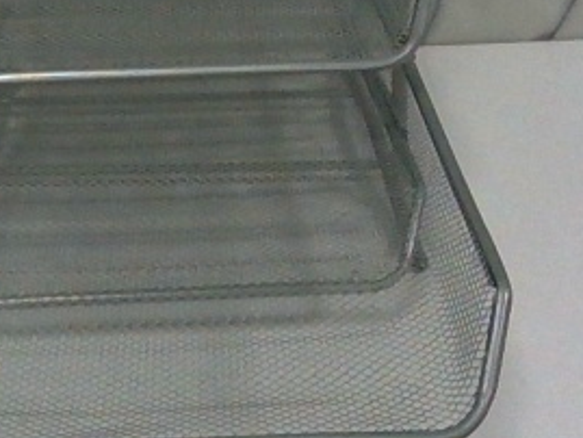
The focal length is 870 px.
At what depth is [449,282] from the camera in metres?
0.347

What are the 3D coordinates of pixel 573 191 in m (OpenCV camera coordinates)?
(0.186, -0.020, 0.606)

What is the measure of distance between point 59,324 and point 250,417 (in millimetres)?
198

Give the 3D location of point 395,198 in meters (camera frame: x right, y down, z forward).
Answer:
(0.053, -0.012, 0.465)

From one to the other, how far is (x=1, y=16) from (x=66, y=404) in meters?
0.378

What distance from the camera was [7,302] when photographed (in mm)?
417

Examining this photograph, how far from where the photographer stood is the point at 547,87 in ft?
2.362

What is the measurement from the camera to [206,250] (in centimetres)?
53.1

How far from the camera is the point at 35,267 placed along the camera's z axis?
1.670ft

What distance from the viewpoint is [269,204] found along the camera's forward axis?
1.874 ft

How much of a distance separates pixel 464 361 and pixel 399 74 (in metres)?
0.195

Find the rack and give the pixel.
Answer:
(154,70)

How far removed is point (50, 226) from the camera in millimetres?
541

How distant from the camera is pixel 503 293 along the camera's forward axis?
0.316 meters
